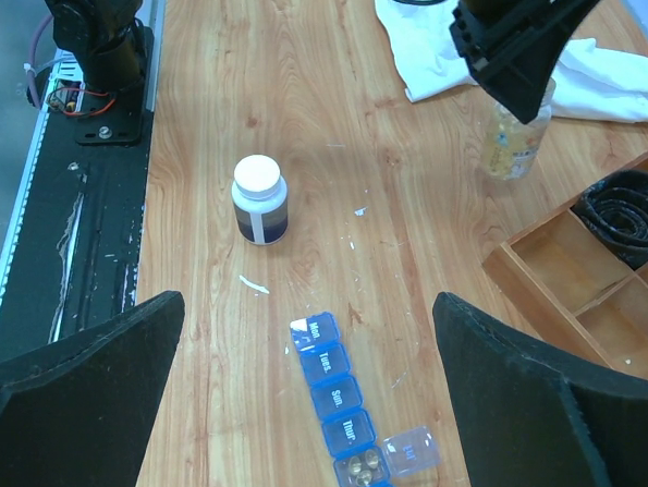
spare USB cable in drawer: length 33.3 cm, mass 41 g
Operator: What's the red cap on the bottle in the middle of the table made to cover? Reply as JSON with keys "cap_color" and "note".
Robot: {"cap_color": "white", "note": "The cap isn't red; it's white and covers the top of the bottle."}
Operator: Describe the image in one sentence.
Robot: A wrist camera looks down past two dark gripper fingers at a wood-grain table with a pill organizer, a white-capped bottle, a wooden tray and a white cloth, while another dark robot part reaches in at the top right over a clear container.
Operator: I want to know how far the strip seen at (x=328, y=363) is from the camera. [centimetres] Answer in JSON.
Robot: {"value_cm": 35.4}
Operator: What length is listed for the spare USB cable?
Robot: 33.3 cm
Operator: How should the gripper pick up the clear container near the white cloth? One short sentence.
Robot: Grip it gently around its sides and keep it upright so the contents don't spill.
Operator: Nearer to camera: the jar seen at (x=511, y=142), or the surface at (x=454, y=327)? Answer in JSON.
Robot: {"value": "surface at (x=454, y=327)"}
